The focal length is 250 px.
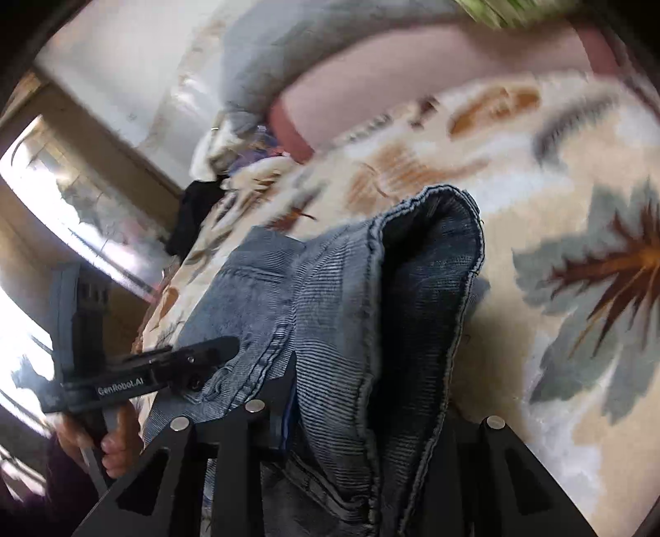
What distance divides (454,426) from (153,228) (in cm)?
139.8

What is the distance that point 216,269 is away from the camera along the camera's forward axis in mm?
428

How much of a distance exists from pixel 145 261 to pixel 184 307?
2.838ft

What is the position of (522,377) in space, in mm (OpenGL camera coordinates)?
(90, -41, -91)

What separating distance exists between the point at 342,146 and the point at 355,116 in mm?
86

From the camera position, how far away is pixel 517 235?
0.415 feet

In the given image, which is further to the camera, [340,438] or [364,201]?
[364,201]

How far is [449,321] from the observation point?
7.7 cm

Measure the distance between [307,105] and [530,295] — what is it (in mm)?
530

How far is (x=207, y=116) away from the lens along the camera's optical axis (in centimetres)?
77.3

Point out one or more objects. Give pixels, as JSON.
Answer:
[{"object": "grey cloth", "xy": [280, 53]}, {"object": "glass door", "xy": [62, 186]}, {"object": "pants", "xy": [330, 297]}, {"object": "blanket", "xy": [557, 186]}]

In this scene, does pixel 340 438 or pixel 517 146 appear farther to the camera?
pixel 517 146

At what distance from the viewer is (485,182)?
16.3cm

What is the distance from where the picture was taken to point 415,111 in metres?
0.32

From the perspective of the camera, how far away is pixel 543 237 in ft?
0.37

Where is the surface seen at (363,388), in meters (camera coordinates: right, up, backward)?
(0.009, -0.028, -0.070)

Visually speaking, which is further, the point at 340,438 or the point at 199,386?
the point at 199,386

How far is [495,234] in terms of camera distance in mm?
138
